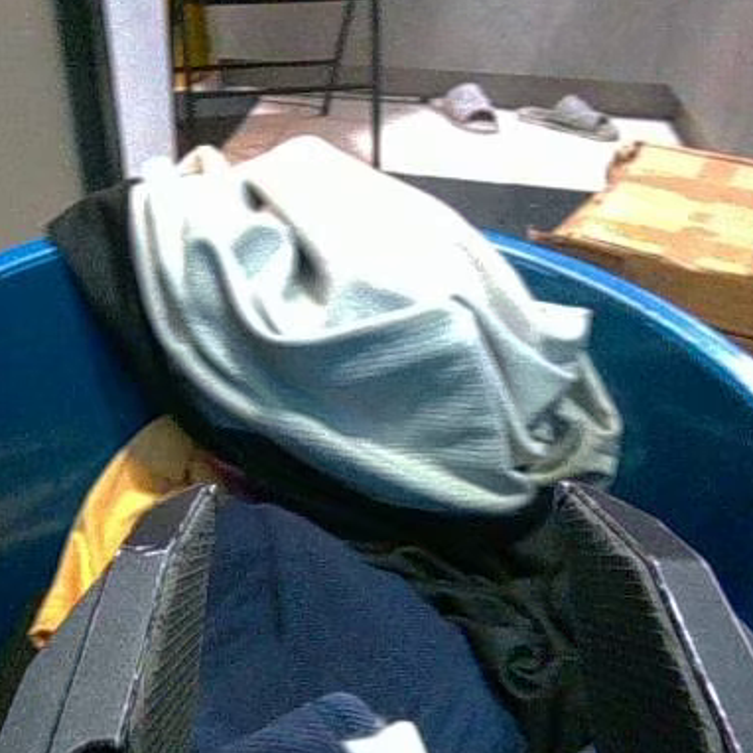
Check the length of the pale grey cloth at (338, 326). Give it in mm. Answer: About 197 millimetres.
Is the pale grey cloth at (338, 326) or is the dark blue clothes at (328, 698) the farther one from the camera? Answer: The pale grey cloth.
